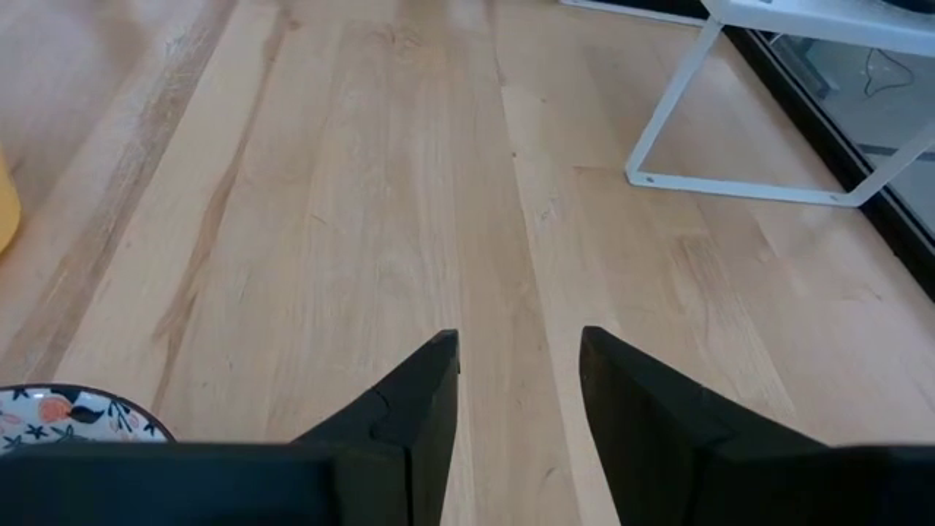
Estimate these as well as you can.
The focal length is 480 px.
To grab the yellow bowl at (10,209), do I steer left or right?
(1) left
(2) right
(1) left
What's the distance to the yellow bowl from the camera position?
(1) 23.7 cm
(2) 40.1 cm
(3) 14.1 cm
(1) 23.7 cm
